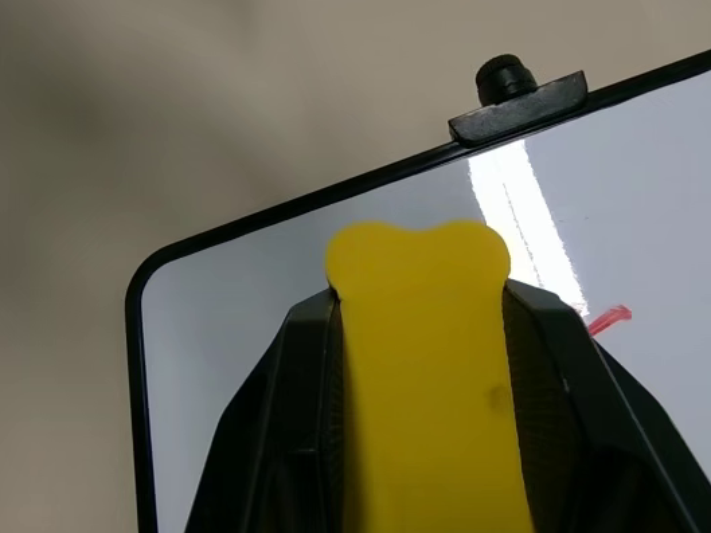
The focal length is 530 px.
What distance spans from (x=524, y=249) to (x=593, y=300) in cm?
1.7

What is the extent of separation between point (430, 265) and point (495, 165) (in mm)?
33

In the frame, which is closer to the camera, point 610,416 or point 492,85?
point 610,416

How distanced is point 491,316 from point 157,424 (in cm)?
7.3

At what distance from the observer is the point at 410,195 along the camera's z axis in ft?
0.380

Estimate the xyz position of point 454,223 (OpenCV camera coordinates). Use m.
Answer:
(0.018, -0.008, 0.097)

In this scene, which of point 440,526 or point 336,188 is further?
point 336,188

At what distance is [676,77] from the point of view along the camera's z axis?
0.109m

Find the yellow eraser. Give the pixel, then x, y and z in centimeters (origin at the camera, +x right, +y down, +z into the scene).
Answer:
[429, 379], at (1.2, 1.9, 8.8)

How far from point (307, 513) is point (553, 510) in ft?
0.107

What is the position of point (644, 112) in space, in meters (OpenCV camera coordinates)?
(0.061, -0.033, 0.109)

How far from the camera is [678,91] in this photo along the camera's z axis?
0.108 m

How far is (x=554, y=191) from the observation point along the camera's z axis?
110mm

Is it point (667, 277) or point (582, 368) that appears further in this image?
point (667, 277)

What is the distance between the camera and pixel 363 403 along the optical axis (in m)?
0.086

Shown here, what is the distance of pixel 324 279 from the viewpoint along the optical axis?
115 millimetres

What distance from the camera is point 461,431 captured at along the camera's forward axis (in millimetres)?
84

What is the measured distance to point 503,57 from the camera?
0.380ft
